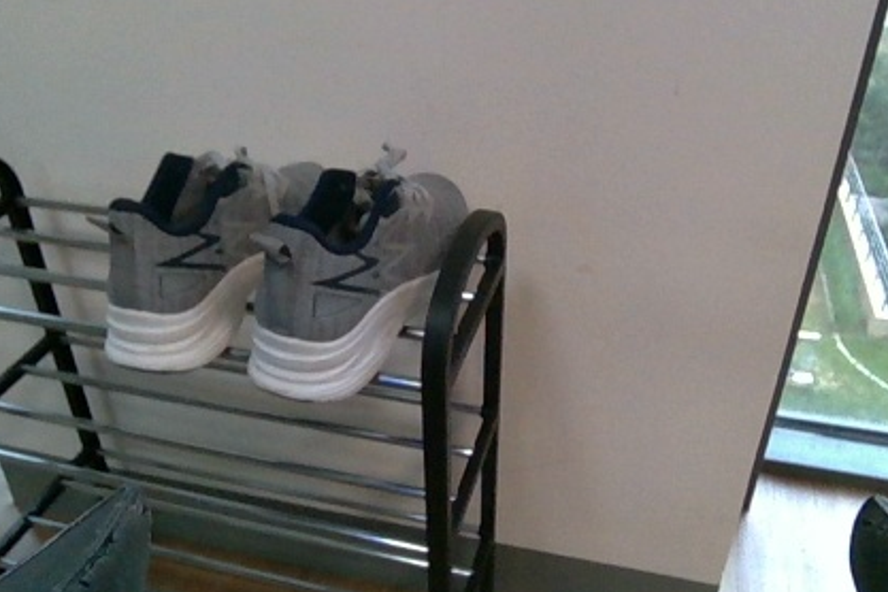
(1) Is the grey sneaker at x=354, y=262 to your left, gripper-wise? Answer yes or no.
Solution: Yes.
(2) Let me know the depth of the grey sneaker at x=354, y=262. No need to be exact. Don't use digits.
Solution: Fifty-two centimetres.
